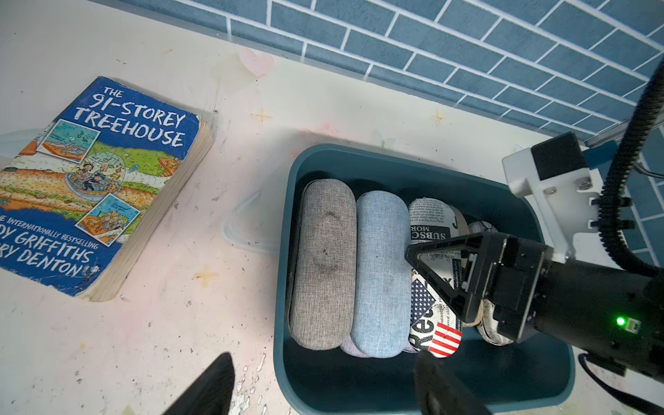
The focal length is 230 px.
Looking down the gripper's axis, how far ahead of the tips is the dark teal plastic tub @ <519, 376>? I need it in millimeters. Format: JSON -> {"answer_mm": 111}
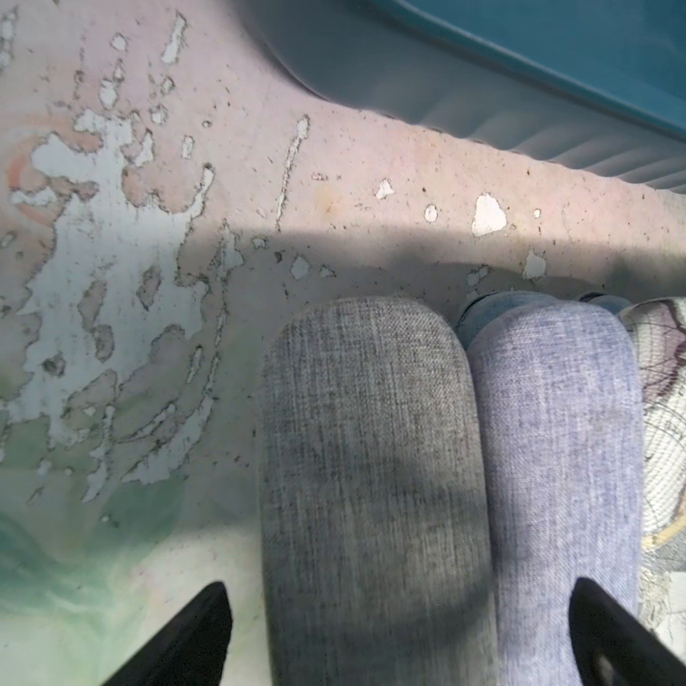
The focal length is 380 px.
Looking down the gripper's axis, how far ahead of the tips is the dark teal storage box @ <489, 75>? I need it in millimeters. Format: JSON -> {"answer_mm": 69}
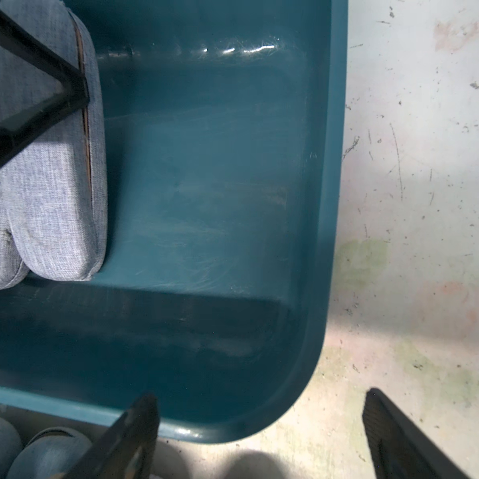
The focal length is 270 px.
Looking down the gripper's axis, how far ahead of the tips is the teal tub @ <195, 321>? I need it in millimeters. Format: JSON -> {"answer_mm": 83}
